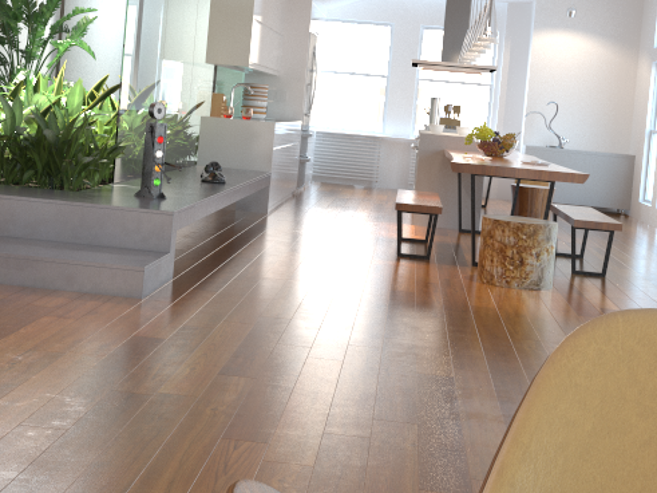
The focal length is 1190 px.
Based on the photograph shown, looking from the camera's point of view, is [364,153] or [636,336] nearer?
[636,336]

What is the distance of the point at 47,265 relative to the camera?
224 inches

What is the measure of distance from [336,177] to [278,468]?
12.4 m

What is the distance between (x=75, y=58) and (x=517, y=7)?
6344 mm

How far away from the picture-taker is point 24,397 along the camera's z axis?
12.3ft

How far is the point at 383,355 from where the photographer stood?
490 cm

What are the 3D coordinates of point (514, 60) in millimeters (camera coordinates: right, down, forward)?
(2389, -2381, 15177)

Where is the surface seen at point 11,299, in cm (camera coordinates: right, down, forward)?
(-143, 24, 536)

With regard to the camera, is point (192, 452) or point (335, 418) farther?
point (335, 418)

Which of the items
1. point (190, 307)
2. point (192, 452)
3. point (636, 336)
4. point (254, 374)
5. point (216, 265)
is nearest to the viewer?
point (636, 336)

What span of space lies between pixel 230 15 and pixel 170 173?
1965 mm

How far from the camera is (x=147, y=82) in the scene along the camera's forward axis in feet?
27.3

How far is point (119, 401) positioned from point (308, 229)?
5752mm

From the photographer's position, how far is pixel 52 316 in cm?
505

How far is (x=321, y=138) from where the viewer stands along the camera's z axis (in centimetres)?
1544

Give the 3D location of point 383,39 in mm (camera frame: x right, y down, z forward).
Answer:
(723, -2721, 15488)

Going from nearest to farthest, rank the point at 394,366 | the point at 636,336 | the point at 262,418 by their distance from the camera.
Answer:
1. the point at 636,336
2. the point at 262,418
3. the point at 394,366

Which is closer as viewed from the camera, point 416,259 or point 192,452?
point 192,452

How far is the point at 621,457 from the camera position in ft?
5.52

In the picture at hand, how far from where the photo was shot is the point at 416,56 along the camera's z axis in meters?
15.3

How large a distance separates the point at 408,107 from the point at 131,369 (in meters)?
11.5

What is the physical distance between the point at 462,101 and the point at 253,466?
1260 cm

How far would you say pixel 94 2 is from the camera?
36.5 ft
